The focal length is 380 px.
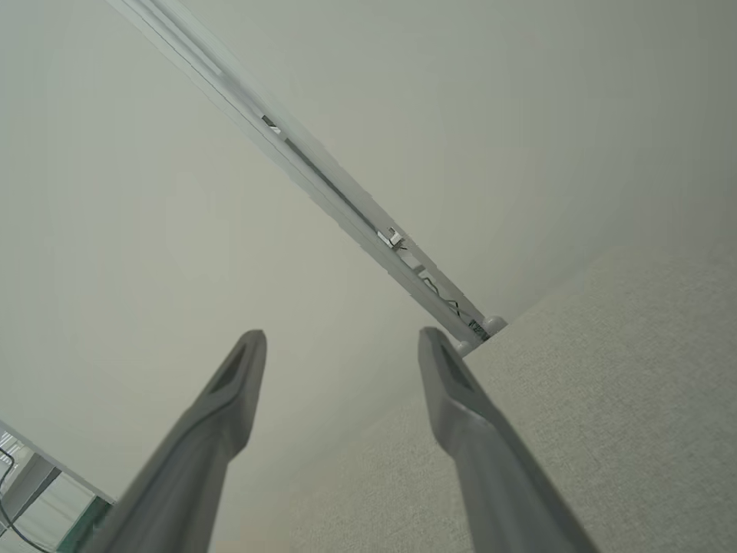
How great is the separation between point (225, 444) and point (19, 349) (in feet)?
3.439

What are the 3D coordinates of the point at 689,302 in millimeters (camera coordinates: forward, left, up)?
(285, -231, -19)

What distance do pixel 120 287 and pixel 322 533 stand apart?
63.2 centimetres

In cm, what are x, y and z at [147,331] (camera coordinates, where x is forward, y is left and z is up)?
(75.6, 46.8, -11.5)

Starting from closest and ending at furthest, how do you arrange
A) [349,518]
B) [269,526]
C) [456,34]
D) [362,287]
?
[349,518] → [269,526] → [456,34] → [362,287]

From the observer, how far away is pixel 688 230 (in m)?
0.351

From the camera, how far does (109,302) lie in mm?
740

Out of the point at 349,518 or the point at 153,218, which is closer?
the point at 349,518

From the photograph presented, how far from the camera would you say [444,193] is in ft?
2.200

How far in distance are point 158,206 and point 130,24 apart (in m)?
0.287

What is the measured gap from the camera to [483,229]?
68.5 cm

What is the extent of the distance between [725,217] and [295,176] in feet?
1.840

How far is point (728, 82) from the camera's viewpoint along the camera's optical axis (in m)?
0.592

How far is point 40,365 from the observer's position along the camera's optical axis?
2.573 feet

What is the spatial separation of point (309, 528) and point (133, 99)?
716mm

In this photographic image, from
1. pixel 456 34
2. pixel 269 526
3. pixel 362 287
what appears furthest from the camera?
pixel 362 287

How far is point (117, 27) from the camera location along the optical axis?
23.48 inches

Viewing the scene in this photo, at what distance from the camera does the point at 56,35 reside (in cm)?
59.9

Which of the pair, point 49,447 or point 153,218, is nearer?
point 153,218

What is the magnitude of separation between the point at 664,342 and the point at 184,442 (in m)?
0.316

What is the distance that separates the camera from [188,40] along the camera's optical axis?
60.4cm

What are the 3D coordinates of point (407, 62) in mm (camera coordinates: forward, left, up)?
(613, -57, 328)

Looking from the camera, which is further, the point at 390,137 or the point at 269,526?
the point at 390,137
